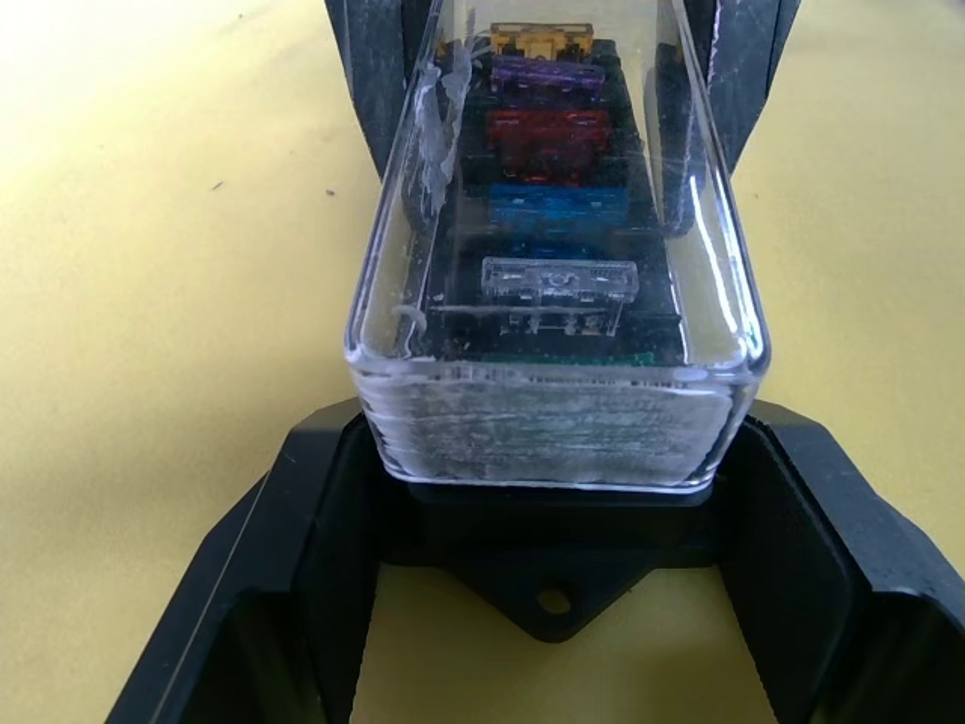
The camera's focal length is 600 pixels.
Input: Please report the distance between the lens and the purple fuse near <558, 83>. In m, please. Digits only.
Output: 0.089
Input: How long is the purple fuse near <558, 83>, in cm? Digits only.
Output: 1.6
